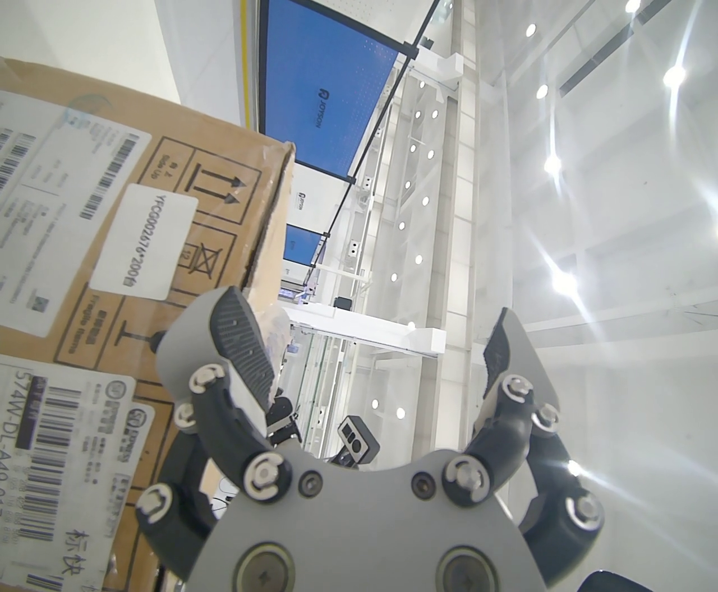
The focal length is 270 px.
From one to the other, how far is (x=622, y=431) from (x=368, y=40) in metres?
4.898

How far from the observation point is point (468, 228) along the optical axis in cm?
579.9

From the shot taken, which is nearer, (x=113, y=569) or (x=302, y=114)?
(x=113, y=569)

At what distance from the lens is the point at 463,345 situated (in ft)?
18.113

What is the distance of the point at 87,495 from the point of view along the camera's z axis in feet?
0.282

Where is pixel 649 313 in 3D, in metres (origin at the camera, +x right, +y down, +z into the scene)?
(3.490, 0.221, 3.092)

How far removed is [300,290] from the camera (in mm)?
6098

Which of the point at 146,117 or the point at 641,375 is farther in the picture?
the point at 641,375

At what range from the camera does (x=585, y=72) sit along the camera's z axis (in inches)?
158.22

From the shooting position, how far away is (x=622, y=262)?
3441mm

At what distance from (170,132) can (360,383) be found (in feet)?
23.788

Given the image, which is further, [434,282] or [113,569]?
[434,282]

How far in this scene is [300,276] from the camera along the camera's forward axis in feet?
18.517

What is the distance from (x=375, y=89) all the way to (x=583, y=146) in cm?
399.3

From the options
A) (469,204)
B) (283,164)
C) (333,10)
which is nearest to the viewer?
(283,164)

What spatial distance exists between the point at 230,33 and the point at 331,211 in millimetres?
2133

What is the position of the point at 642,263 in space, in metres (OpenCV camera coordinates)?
(3.536, -0.407, 3.225)

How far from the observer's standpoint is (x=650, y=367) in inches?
117.70

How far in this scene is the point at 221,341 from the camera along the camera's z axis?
0.087m

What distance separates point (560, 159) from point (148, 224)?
233.18 inches

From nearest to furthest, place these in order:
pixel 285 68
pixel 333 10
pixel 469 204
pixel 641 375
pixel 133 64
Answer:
pixel 133 64 → pixel 333 10 → pixel 285 68 → pixel 641 375 → pixel 469 204

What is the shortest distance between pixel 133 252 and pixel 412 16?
2.340 meters

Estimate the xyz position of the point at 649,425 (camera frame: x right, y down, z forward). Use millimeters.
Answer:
(3334, 1548, 2866)
